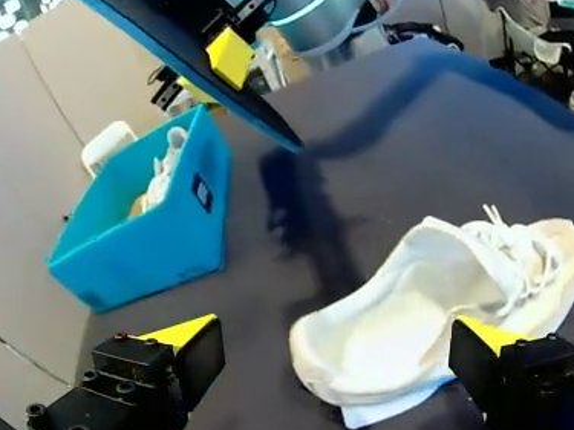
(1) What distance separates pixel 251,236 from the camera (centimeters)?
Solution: 49.8 cm
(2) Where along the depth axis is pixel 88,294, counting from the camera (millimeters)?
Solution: 489 mm
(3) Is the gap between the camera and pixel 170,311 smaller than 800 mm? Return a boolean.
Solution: True
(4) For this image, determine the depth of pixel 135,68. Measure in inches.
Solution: 89.4 in
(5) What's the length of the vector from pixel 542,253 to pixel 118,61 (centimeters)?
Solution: 280.9 cm
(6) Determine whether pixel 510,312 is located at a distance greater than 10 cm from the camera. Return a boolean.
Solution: True
